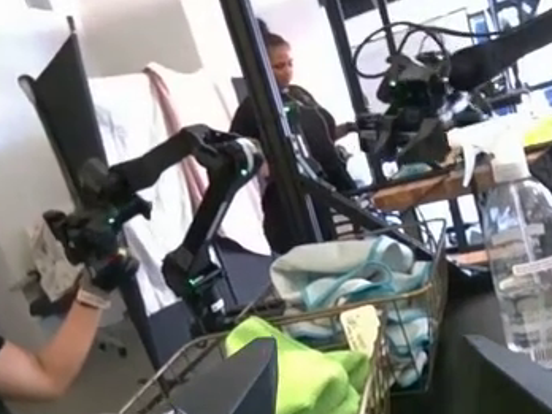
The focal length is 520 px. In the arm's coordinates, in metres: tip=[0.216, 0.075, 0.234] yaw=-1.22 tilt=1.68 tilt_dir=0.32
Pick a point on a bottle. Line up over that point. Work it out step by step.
Bottle: at (524, 265)
Spot straight below the gripper: below the picture
Gap right in the picture: about 0.148 m
Gap up in the picture: about 0.386 m
Picture right, in the arm's axes = (cos(yaw), sin(yaw)) = (cos(-1.22), sin(-1.22)) = (0.344, -0.939)
Picture up, in the arm's axes = (-sin(yaw), cos(yaw)) = (0.939, 0.344)
Move = gap right * picture right + gap up * picture up = 0.148 * (0.344, -0.939) + 0.386 * (0.939, 0.344) = (0.413, -0.006) m
New position = tip + move = (0.216, 0.075) + (0.413, -0.006) = (0.629, 0.069) m
Distance to move = sqrt(0.413^2 + (-0.006)^2) = 0.413 m
Lined up before the move (within 0.02 m)? 0.413 >= 0.02, so no
